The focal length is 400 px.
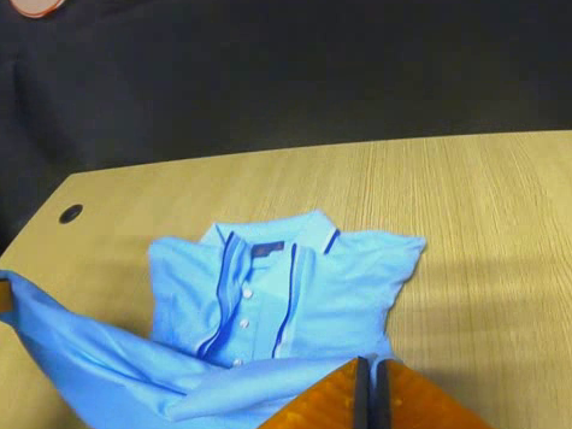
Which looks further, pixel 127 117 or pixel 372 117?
pixel 127 117

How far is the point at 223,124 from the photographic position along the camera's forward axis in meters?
0.565

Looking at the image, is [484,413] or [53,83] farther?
[53,83]

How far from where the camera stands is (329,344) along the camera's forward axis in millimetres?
304

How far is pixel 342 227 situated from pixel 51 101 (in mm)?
568

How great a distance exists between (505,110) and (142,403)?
549mm

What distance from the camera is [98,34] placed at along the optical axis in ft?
1.528

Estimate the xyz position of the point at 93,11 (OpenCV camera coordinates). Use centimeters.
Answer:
(-29.9, -31.6, 43.5)

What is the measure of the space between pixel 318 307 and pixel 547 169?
0.326 metres

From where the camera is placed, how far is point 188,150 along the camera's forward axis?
0.622 meters

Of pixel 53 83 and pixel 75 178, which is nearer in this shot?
pixel 53 83

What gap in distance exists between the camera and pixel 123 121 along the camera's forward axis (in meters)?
0.596

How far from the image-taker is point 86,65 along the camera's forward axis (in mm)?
516

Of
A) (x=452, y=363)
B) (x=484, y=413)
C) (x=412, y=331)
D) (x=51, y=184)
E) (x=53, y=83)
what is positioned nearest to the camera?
(x=484, y=413)

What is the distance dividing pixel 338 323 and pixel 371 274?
2.55 inches

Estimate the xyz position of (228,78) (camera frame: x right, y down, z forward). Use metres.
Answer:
(-0.085, -0.206, 0.495)

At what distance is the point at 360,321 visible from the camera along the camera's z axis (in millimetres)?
308

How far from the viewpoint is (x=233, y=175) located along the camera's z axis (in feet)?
1.851

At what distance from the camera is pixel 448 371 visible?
9.55 inches

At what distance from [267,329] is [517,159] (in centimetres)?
37.2

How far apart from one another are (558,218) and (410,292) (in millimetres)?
181

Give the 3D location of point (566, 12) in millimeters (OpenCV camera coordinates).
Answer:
(305, -264, 294)

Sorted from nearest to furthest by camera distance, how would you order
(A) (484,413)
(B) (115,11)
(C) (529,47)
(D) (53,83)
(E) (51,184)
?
1. (A) (484,413)
2. (C) (529,47)
3. (B) (115,11)
4. (D) (53,83)
5. (E) (51,184)
